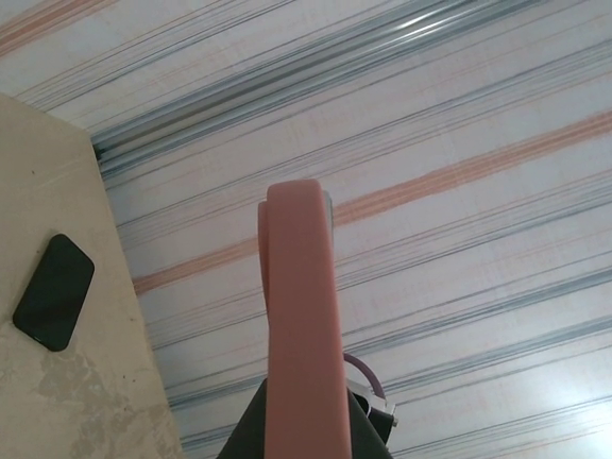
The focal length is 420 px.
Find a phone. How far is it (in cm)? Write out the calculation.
Pixel: (50, 305)
Edge pixels: (31, 279), (82, 305)
Apparent span = √((82 - 31)² + (305 - 279)²) = 57 px
Physical span ≈ 7.3 cm
Distance from the camera = focal length × physical span / apparent span = 420 × 7.3 / 57 = 53.8 cm
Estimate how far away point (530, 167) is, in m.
0.661
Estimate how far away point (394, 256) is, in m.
0.693
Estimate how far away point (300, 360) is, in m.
0.072
